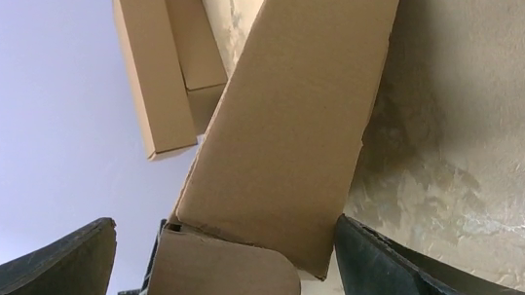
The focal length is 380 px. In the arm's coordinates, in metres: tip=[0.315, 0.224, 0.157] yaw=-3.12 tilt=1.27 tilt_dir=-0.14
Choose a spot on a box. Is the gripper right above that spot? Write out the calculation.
Box: pixel (252, 221)
Going straight down, the gripper lands at: (505, 158)
Offset right in the picture ≈ 0.008 m, after correcting for the viewing angle (in raw pixels, the point is left of the landing spot)
Offset up in the picture ≈ 0.008 m, after correcting for the viewing angle (in raw pixels, the point is below the landing spot)
Picture right, in the arm's axes = (cos(yaw), sin(yaw)) = (cos(-3.12), sin(-3.12)) = (-1.000, -0.022)
Picture up, in the arm's axes = (-sin(yaw), cos(yaw)) = (0.022, -1.000)
Move = offset right · picture right + offset up · picture up = 0.008 · (-1.000, -0.022) + 0.008 · (0.022, -1.000) = (-0.008, -0.008) m
Goal = tip + move = (0.315, 0.224) + (-0.008, -0.008) = (0.307, 0.216) m
Length of the move = √((-0.008)² + (-0.008)²) = 0.011 m
Lined up (within 0.02 m)? 0.011 < 0.02, so yes
